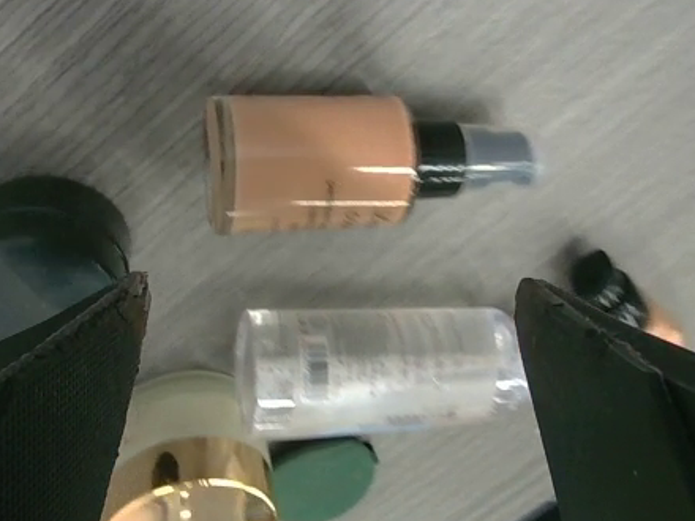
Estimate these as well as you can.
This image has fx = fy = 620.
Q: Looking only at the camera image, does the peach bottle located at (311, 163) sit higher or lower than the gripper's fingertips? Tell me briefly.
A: The peach bottle located at (311, 163) is higher in the camera image.
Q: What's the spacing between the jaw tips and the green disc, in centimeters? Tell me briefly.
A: Around 14.2 cm, I'd say.
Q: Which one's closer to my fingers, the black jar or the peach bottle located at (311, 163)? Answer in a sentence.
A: Closest is the peach bottle.
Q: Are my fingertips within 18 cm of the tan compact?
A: yes
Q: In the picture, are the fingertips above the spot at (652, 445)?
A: Yes.
